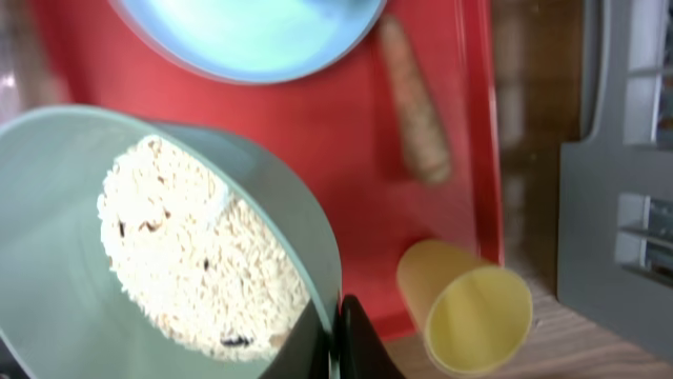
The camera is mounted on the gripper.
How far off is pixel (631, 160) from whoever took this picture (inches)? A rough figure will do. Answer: about 10 inches
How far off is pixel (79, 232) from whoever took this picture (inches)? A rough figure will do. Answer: about 5 inches
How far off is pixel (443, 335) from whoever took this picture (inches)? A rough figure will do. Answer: about 10 inches
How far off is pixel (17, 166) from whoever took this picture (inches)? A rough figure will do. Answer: about 4 inches
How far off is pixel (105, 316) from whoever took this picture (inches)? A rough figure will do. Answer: about 5 inches
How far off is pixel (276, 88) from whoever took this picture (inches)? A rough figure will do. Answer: about 10 inches
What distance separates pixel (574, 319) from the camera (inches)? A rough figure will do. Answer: about 13 inches
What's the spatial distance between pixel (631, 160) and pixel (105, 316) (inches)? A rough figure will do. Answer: about 13 inches
